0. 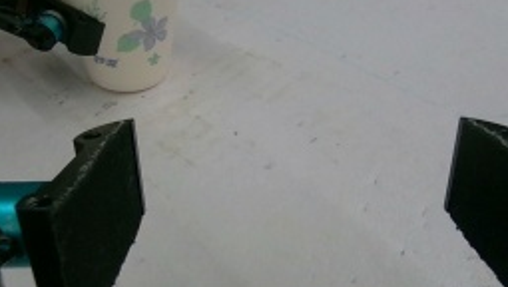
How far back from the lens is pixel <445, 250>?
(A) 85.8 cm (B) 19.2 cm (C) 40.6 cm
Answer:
B
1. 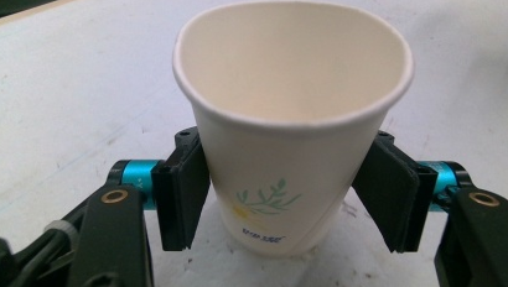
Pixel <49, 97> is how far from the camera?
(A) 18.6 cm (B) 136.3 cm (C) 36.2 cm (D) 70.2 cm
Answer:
A
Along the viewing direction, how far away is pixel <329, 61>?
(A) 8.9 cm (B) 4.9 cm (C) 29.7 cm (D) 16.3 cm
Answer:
A
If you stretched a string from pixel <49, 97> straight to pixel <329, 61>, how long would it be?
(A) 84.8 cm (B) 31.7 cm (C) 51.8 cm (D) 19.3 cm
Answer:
D
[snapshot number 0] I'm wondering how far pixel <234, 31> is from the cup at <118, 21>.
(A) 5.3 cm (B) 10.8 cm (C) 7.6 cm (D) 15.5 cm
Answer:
B
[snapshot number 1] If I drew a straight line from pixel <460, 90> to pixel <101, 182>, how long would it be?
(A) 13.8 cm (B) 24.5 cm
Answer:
B
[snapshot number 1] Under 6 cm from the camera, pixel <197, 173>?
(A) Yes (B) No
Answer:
B
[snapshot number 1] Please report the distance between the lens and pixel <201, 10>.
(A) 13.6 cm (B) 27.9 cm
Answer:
B
